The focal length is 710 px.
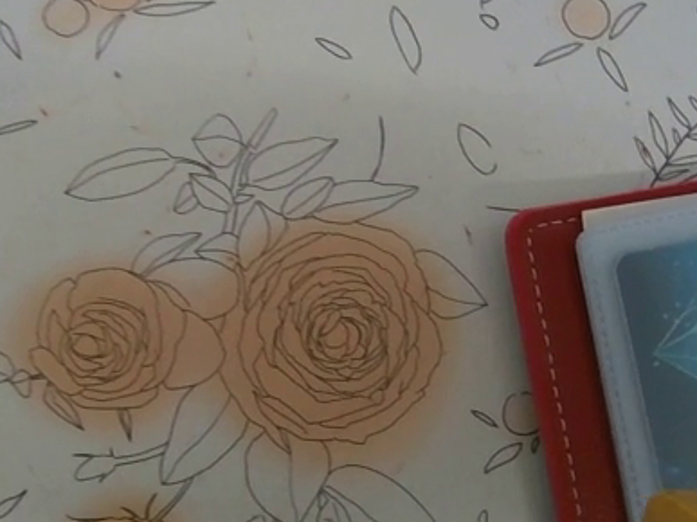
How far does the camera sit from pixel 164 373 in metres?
0.13

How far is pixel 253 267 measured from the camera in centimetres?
13.0

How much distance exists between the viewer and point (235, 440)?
0.13m

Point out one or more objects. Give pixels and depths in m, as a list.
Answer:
- floral table [253, 17]: 0.133 m

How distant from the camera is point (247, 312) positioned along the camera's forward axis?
0.13 metres

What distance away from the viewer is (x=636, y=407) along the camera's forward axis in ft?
0.42

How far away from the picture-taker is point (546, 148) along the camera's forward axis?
0.14 meters

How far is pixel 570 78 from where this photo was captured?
5.49 inches

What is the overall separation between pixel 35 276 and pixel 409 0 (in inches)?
3.44

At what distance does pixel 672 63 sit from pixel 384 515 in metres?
0.10

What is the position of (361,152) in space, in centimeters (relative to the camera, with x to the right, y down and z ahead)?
(0.2, -2.0, 13.4)

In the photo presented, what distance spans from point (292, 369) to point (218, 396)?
0.047 ft

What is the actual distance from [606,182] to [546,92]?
2.0 cm

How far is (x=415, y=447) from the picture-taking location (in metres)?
0.13

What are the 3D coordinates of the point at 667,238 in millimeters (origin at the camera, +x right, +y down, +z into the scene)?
(55, -4, 130)
